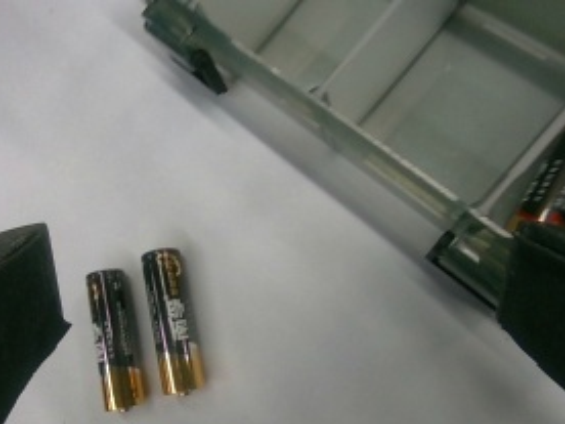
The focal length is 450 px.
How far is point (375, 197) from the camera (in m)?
0.147
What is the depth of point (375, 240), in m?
0.145
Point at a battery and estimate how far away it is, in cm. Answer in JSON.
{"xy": [181, 363], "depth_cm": 14.6}
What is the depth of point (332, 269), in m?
0.147
